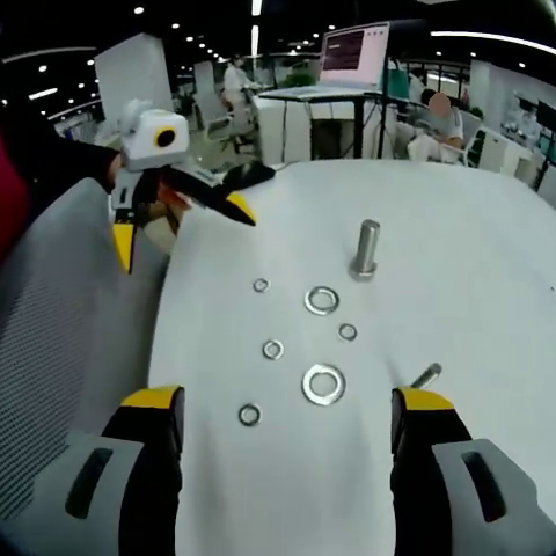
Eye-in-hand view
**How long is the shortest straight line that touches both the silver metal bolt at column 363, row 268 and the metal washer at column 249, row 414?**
16.6 cm

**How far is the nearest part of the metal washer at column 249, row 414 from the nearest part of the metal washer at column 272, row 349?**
4.4 cm

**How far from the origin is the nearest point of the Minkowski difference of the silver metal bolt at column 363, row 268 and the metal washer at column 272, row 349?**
11.1 cm

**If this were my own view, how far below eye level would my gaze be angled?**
46 deg

